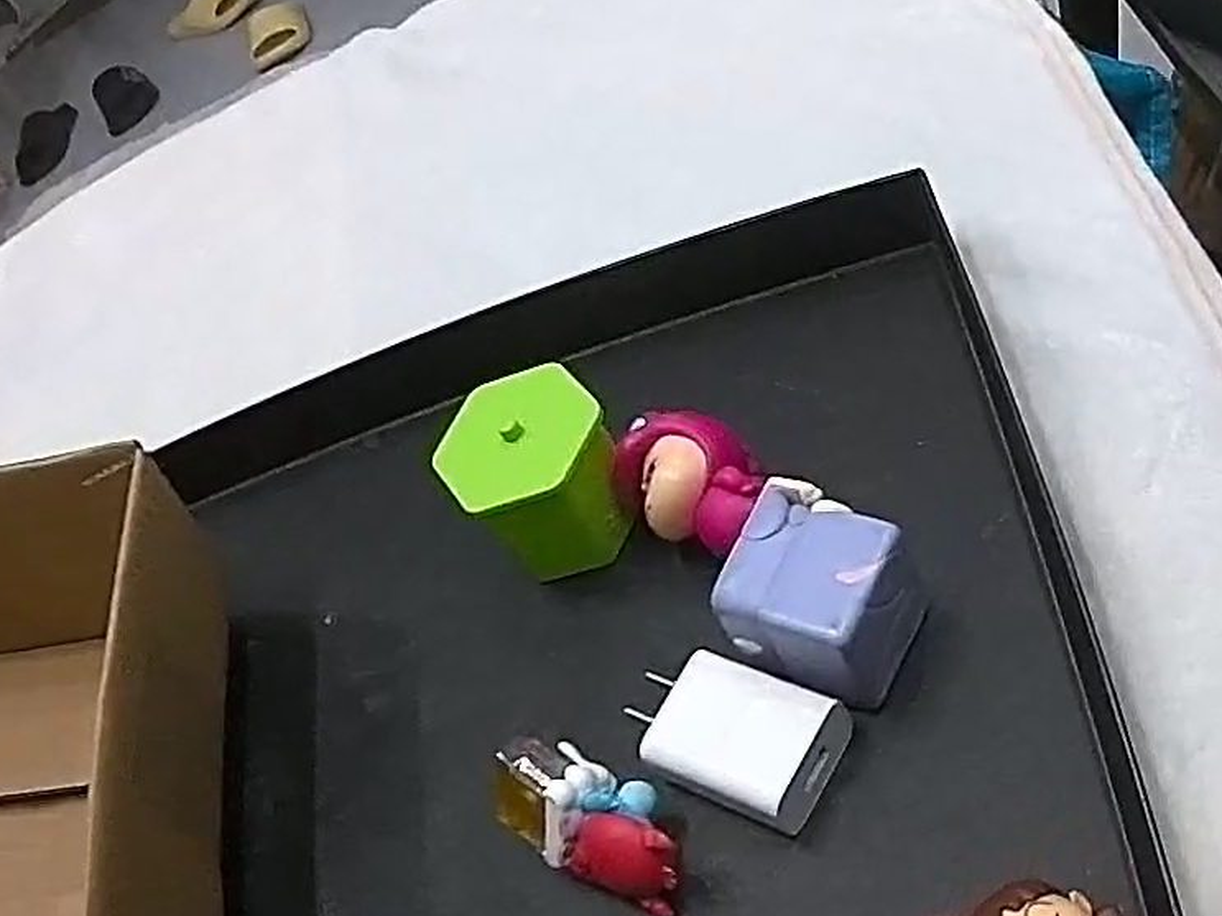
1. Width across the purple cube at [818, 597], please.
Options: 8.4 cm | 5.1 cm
5.1 cm
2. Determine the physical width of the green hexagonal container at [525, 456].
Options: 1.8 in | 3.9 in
1.8 in
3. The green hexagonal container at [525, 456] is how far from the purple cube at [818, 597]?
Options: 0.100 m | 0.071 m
0.100 m
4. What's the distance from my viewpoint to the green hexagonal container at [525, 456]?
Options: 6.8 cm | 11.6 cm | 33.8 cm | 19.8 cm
33.8 cm
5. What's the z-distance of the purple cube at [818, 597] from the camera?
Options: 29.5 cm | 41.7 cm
29.5 cm
